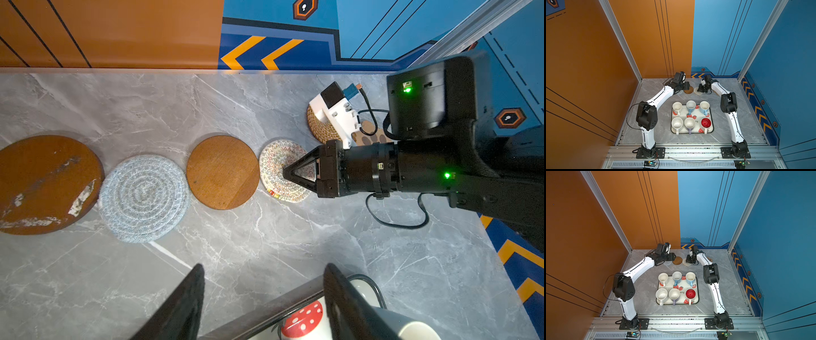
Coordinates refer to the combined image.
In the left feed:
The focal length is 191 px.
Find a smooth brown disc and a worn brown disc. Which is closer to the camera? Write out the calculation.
Smooth brown disc: at (223, 172), depth: about 28.7 cm
Worn brown disc: at (47, 183), depth: about 21.9 cm
Compare the depths: 21.9 < 28.7
Answer: worn brown disc
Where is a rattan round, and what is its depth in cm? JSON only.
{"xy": [320, 129], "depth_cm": 37.9}
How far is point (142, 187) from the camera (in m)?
0.25
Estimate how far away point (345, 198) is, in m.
0.35
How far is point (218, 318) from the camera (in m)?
0.24
